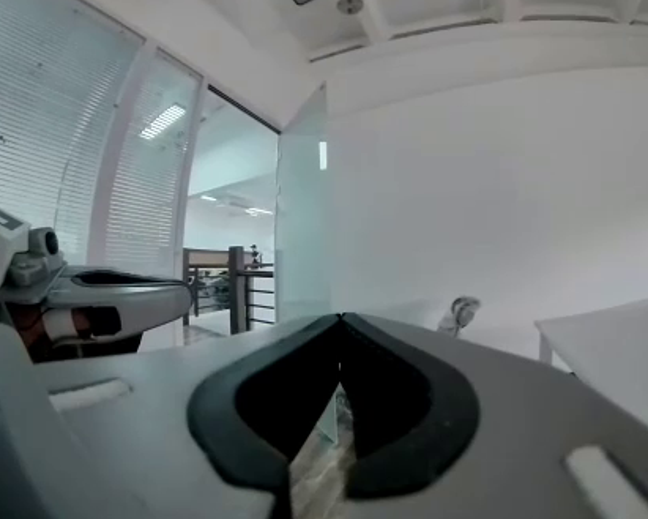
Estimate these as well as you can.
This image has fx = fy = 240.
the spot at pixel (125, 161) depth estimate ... 890 mm.
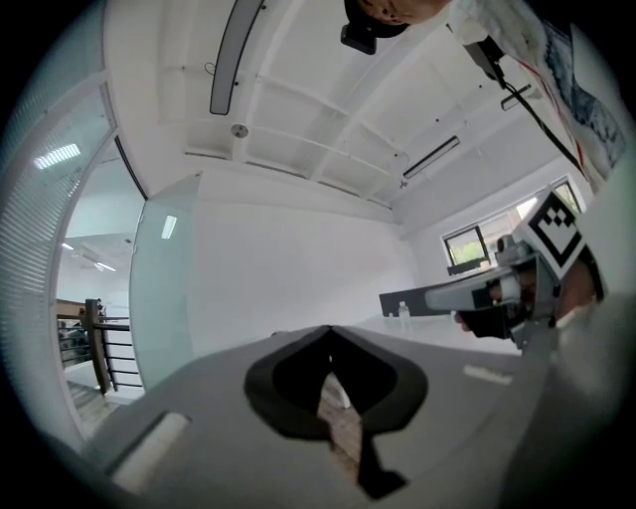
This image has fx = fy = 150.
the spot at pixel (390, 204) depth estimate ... 3953 mm.
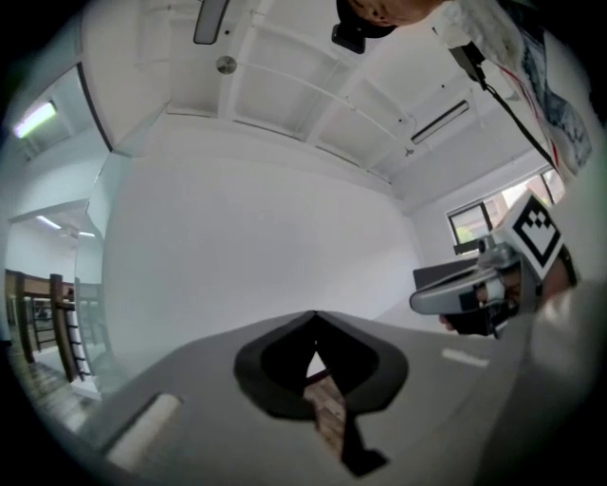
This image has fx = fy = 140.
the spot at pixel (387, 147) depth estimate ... 2219 mm.
